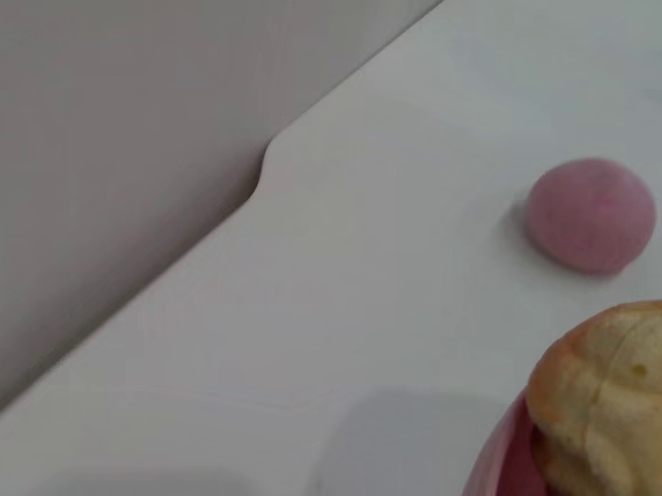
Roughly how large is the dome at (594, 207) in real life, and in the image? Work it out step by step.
True size ≈ 6.2 cm
Opposite edges: (558, 263), (623, 165)
Size in the image = sqrt((623 - 558)^2 + (263 - 165)^2) = 118 px
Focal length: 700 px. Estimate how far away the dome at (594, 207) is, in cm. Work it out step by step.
Depth = focal length * true size / size in the image = 700 * 6.2 / 118 = 36.8 cm
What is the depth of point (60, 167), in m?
0.32
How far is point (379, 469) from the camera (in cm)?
32.2
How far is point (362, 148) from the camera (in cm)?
46.0
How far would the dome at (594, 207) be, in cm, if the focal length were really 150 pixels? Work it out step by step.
Depth = focal length * true size / size in the image = 150 * 6.2 / 118 = 7.9 cm
